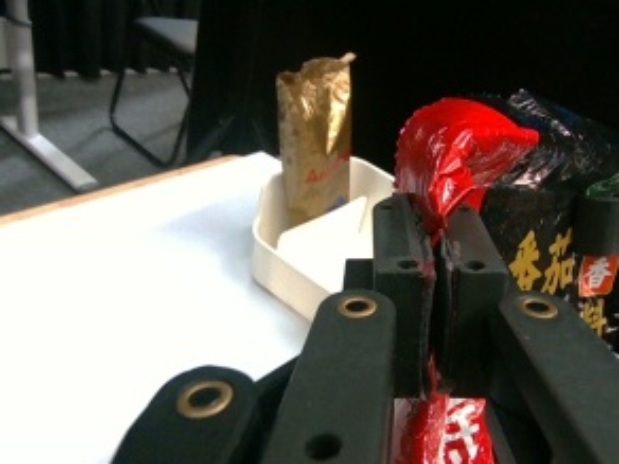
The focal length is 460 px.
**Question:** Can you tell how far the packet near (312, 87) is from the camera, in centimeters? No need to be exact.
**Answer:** 36 centimeters

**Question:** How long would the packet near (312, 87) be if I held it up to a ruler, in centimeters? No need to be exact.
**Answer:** 13 centimeters

